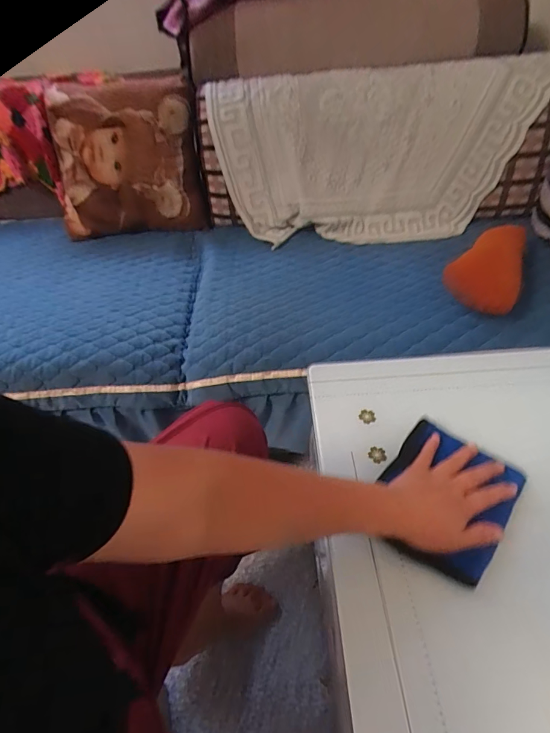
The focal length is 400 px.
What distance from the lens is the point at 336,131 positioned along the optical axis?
3.221 ft

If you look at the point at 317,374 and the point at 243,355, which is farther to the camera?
the point at 243,355

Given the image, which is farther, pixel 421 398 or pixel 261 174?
pixel 261 174

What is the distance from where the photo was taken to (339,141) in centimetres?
99.3

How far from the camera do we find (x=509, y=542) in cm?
45.9

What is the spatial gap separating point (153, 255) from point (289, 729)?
1.058 meters

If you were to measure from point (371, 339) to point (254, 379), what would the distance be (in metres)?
0.243

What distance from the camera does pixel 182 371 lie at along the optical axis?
807mm

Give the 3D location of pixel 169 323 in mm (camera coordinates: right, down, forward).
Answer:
(-227, -93, 864)

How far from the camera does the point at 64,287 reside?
952 millimetres

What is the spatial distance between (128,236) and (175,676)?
3.430 feet

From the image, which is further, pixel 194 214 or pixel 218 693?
pixel 194 214

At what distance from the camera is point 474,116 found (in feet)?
3.099

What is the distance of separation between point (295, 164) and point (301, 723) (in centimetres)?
119.1

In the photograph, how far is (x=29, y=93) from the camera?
102.7 centimetres

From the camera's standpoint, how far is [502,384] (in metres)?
0.643

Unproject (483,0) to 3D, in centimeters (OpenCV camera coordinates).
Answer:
(49.5, -87.0, 95.2)

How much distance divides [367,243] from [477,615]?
0.888 meters

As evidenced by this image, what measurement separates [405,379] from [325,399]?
0.141 m

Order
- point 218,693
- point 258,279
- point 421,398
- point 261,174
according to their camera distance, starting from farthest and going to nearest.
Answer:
1. point 261,174
2. point 258,279
3. point 218,693
4. point 421,398

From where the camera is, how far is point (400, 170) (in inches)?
40.19

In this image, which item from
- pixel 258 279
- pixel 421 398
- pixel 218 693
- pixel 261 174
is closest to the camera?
pixel 421 398

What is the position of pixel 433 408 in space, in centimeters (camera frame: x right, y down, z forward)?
(24.6, 6.5, 62.1)
